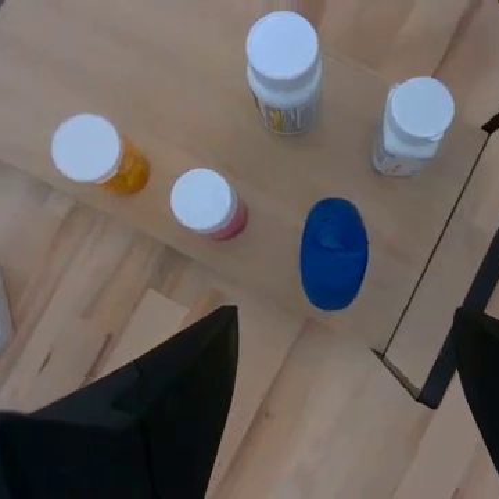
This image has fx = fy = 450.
<question>Is the white cap seen at <85, 146> small enough across to fit a 2 cm opening? (yes/no)</question>
<answer>no</answer>
